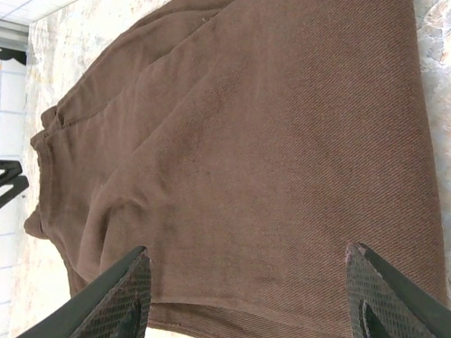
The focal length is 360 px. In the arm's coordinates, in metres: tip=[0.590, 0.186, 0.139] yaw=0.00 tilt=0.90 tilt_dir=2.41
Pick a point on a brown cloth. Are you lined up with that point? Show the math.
Brown cloth: at (256, 115)
Where the gripper would land if lowered straight down: (400, 218)
Gap right in the image ≈ -0.092 m
Gap up in the image ≈ 0.062 m
Image right, in the arm's axes = (cos(yaw), sin(yaw)) = (cos(0.00), sin(0.00)) = (1.000, 0.000)
Image up, in the arm's axes = (-sin(yaw), cos(yaw)) = (0.000, 1.000)
Move = gap right × image right + gap up × image up = -0.092 × (1.000, 0.000) + 0.062 × (0.000, 1.000) = (-0.092, 0.062) m
New position = tip + move = (0.590, 0.186) + (-0.092, 0.062) = (0.498, 0.248) m
Length of the move = √((-0.092)² + 0.062²) = 0.111 m
Lined up (within 0.02 m)? 0.111 ≥ 0.02, so no
